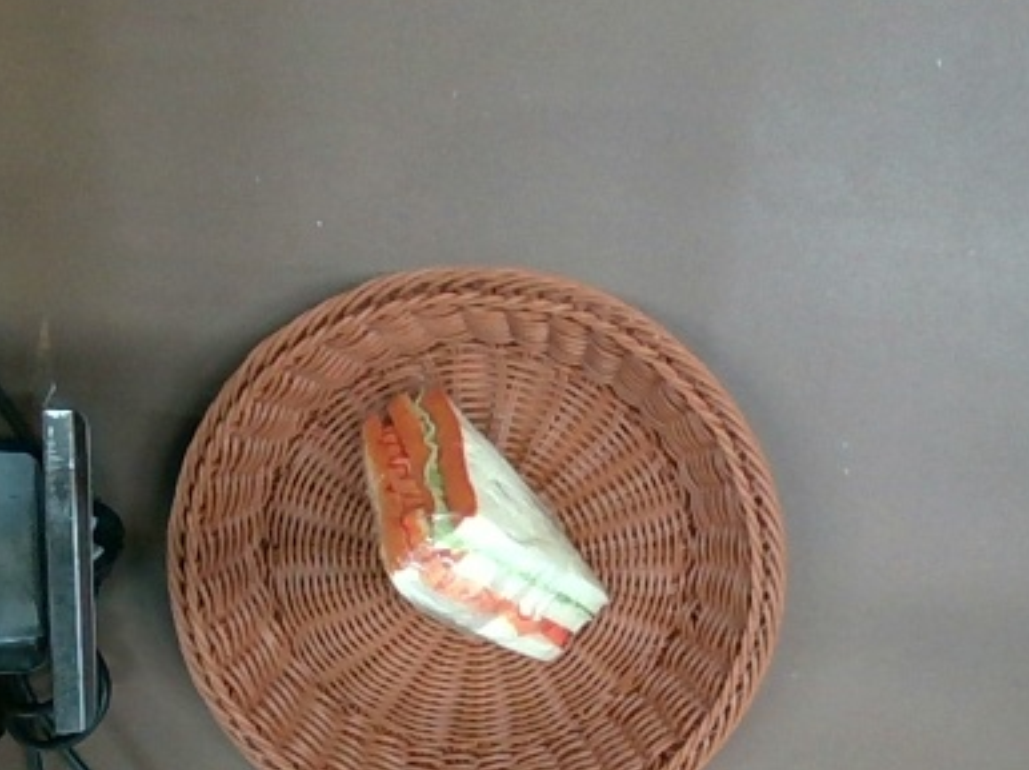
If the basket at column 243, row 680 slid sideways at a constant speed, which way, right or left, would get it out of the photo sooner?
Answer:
left
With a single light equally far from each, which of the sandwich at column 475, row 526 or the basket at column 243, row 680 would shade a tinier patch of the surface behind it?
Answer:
the sandwich
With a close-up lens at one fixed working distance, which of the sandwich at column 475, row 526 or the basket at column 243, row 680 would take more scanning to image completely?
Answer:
the basket
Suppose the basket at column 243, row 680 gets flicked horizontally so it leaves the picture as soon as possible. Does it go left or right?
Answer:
left
